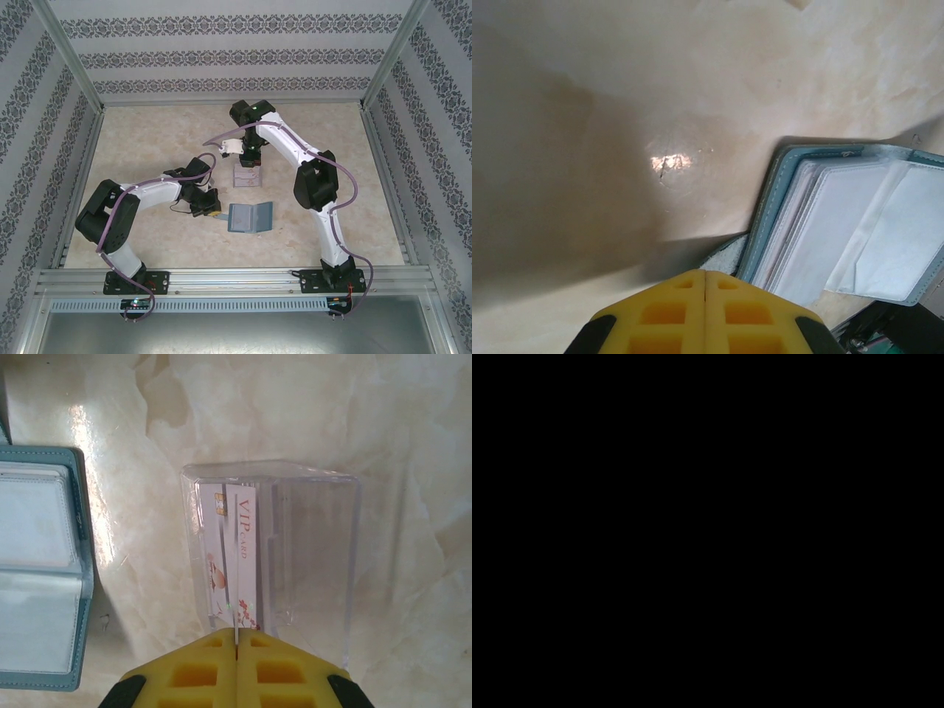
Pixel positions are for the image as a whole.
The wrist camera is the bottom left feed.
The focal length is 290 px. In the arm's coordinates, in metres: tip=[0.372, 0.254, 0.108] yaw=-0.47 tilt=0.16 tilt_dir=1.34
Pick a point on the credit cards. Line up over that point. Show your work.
Credit cards: pixel (240, 538)
Spot straight below the gripper: (241, 570)
Offset right in the picture: about -0.001 m
Offset up in the picture: about 0.017 m
Picture right, in the arm's axes = (cos(yaw), sin(yaw)) = (cos(-0.47), sin(-0.47)) = (0.892, -0.453)
Picture up, in the arm's axes = (-sin(yaw), cos(yaw)) = (0.453, 0.892)
Move = offset right * picture right + offset up * picture up = -0.001 * (0.892, -0.453) + 0.017 * (0.453, 0.892) = (0.007, 0.016) m
New position = tip + move = (0.372, 0.254) + (0.007, 0.016) = (0.379, 0.270) m
Distance to move = sqrt(0.007^2 + 0.016^2) = 0.017 m
Already lined up (within 0.02 m)? 0.017 < 0.02, so yes
